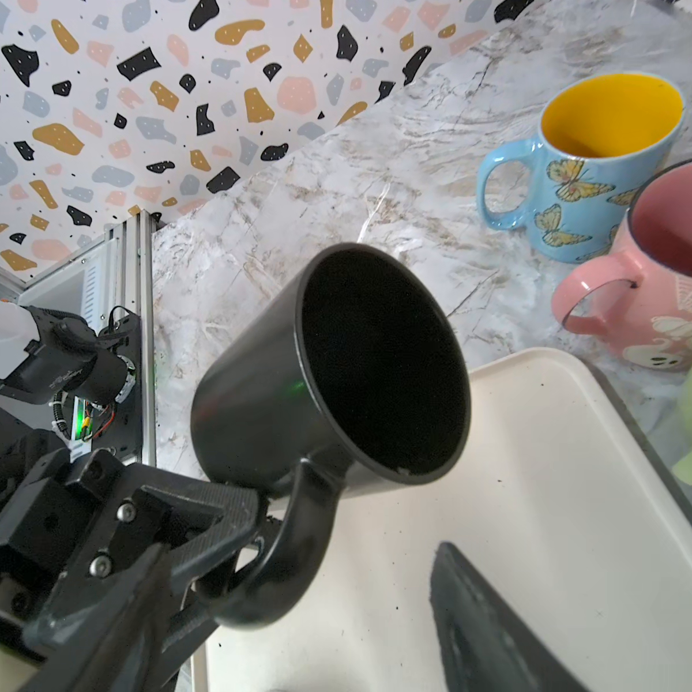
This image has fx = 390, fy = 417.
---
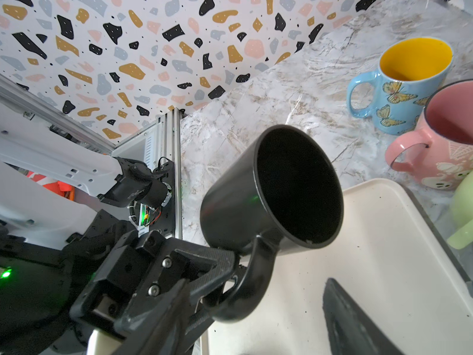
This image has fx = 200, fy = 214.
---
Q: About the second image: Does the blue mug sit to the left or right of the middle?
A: right
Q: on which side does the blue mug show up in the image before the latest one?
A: right
